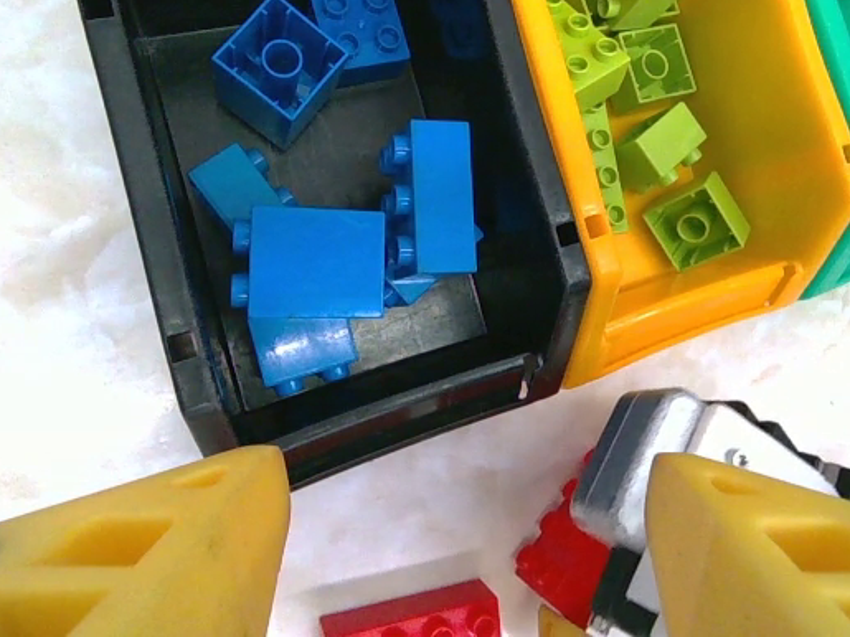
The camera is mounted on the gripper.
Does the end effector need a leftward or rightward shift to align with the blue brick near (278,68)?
Left
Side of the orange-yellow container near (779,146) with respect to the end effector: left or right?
Right
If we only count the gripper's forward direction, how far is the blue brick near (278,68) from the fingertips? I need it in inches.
6.1in
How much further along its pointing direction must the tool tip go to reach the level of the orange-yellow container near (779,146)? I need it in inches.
7.2in
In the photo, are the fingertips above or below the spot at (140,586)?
Above
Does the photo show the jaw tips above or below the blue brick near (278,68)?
Below
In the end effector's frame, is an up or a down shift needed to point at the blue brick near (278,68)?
Up
